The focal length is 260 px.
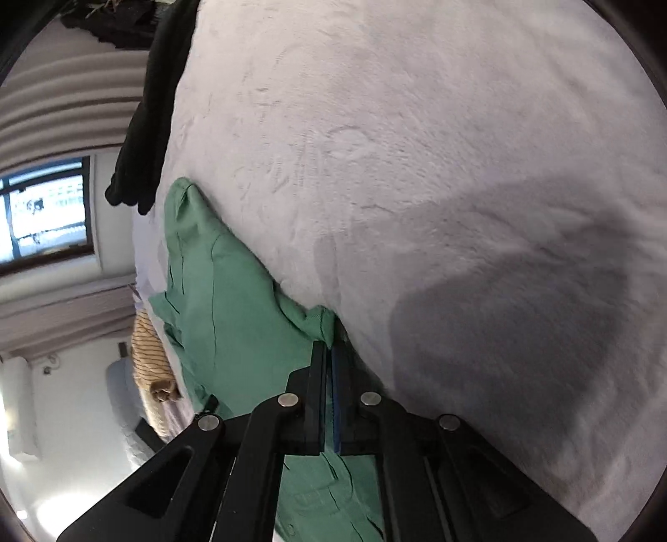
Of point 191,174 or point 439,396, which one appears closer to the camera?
point 439,396

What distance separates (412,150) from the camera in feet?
0.193

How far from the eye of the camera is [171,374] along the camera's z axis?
803 mm

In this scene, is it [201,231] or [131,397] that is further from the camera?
[131,397]

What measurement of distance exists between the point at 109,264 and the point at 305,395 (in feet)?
6.877

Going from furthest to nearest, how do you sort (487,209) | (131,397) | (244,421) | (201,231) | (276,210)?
1. (131,397)
2. (201,231)
3. (276,210)
4. (244,421)
5. (487,209)

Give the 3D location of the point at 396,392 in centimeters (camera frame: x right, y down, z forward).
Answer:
(2.6, 4.1, 8.8)

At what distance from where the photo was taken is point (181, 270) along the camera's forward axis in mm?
238

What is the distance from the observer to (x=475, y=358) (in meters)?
0.061

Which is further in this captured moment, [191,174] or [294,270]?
[191,174]

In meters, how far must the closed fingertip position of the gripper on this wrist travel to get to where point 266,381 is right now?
0.062

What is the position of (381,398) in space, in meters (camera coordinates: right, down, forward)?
(0.017, 0.037, 0.076)

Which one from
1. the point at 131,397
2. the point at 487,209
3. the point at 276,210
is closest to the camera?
the point at 487,209

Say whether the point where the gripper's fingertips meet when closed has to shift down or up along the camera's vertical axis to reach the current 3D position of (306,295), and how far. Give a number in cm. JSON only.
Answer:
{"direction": "up", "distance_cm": 3.1}

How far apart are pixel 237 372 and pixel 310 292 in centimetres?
13.0

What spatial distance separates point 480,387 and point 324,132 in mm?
96

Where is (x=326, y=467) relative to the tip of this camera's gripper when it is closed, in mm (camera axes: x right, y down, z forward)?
(-2, 82, 5)

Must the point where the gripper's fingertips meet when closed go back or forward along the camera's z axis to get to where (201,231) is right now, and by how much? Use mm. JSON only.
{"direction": "forward", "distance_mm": 47}

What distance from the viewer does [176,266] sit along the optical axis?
248 millimetres

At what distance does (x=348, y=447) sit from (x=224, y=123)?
181mm

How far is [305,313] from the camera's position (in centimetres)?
12.0

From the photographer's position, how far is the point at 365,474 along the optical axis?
0.366 feet

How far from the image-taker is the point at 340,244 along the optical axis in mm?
89

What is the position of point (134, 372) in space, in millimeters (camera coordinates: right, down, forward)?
(-949, 439, 930)

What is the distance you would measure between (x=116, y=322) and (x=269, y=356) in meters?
2.314

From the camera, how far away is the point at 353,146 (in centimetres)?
7.1
